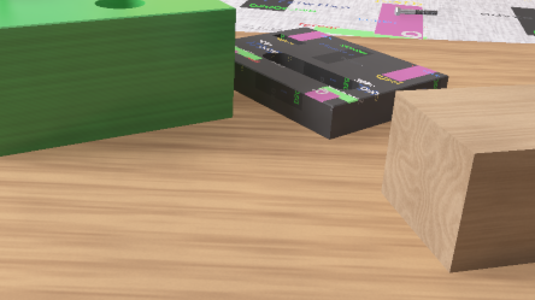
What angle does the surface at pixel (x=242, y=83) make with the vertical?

0 deg

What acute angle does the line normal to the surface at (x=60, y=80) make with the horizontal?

0 deg

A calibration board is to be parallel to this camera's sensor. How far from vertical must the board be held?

26 deg

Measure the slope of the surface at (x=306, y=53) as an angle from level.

1 deg

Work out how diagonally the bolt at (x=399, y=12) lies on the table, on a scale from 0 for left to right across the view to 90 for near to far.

0 deg

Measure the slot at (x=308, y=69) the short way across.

1.5 cm

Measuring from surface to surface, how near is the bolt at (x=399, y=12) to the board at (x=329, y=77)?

13.0 cm

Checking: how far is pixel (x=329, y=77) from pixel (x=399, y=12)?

20.2 cm

